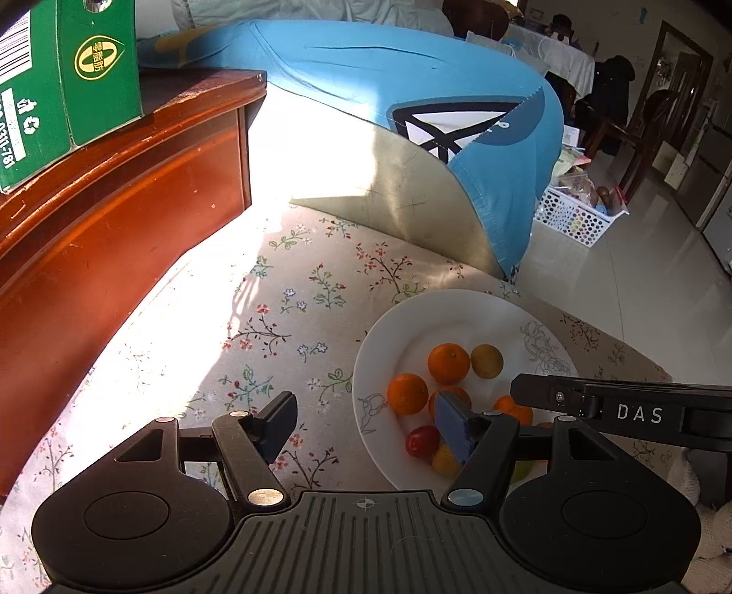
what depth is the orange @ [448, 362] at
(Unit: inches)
About 9.7 inches.
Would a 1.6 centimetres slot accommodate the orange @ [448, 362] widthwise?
No.
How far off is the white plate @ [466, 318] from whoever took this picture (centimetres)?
About 29.7 centimetres.
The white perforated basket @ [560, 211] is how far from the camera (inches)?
About 40.1 inches.
